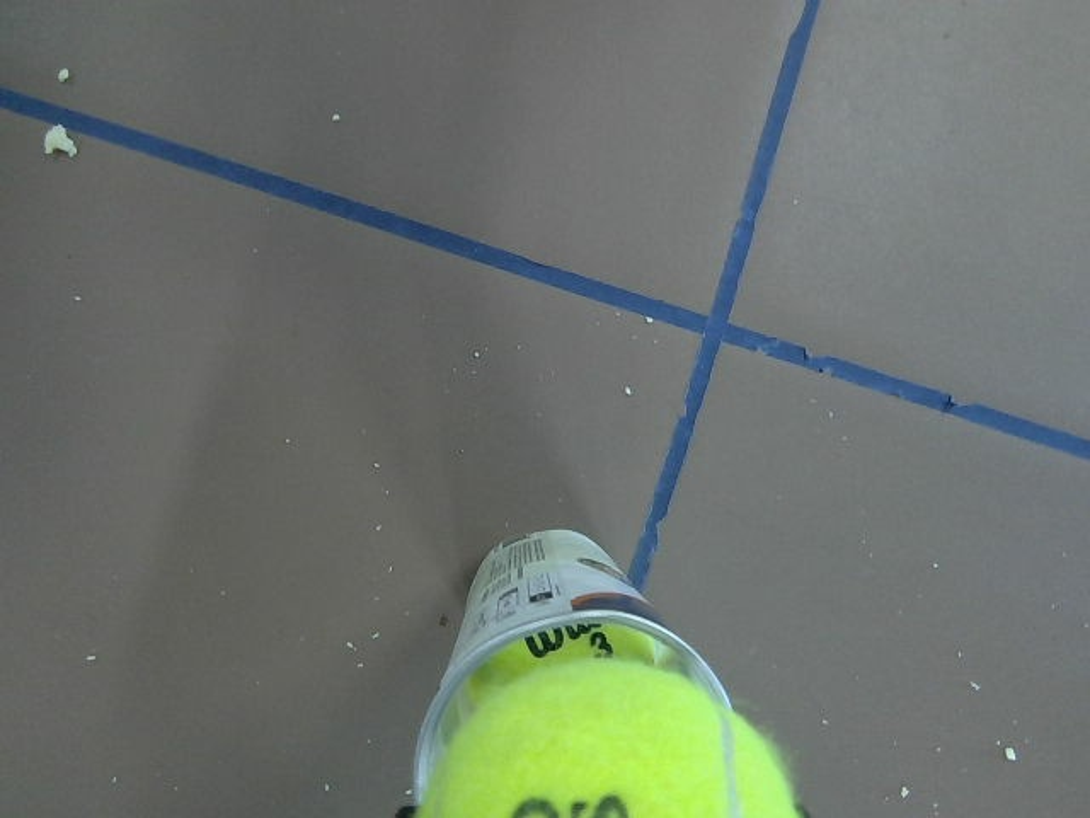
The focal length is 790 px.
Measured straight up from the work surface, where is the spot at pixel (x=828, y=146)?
0.0 centimetres.
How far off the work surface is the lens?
39.7 centimetres.
